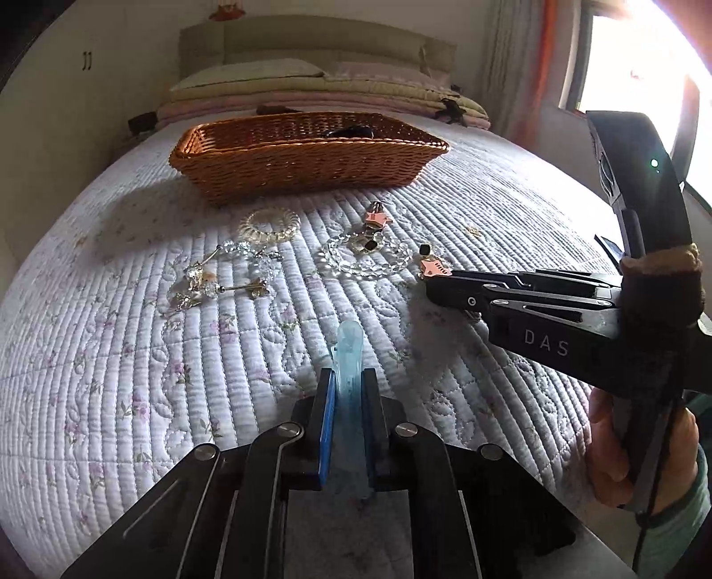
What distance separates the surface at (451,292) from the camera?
Approximately 15.3cm.
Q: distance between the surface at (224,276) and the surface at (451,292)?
Approximately 14.3cm.
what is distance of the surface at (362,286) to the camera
Approximately 17.6cm.
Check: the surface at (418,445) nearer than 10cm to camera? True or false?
True.
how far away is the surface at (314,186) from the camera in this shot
Approximately 25.9cm.
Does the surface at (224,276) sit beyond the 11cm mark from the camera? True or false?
True.
